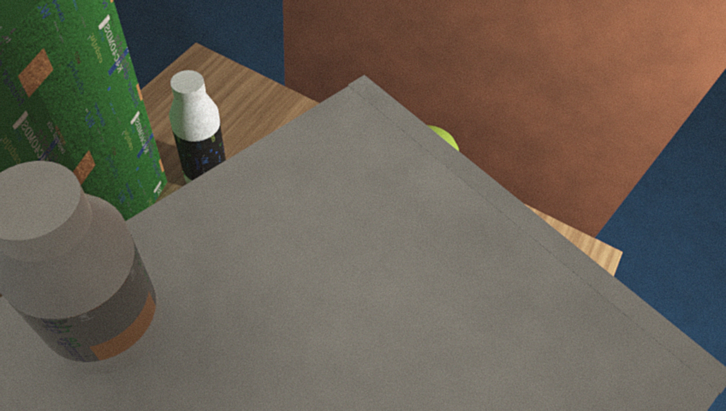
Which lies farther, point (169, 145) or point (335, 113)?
point (169, 145)

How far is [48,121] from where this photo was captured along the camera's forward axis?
1.438 ft

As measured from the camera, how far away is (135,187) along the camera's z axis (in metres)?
0.600

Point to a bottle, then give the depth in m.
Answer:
[195, 126], 0.585 m

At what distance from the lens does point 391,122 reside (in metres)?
0.349

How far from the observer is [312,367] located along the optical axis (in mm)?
264

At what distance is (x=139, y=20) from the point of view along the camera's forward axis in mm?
2065

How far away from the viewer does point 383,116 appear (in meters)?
0.351

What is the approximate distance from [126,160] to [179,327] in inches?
13.46

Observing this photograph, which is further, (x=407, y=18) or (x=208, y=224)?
(x=407, y=18)

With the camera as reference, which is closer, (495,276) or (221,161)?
(495,276)

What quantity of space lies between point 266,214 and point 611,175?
71.2 cm

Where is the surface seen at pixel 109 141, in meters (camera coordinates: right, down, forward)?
(-0.220, -0.055, 0.527)

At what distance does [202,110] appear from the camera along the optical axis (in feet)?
1.904

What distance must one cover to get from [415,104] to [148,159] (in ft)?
1.633

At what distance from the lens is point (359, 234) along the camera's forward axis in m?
0.304

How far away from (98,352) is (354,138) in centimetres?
17.1

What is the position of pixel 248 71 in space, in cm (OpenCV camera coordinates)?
(-14.6, -17.1, 77.7)
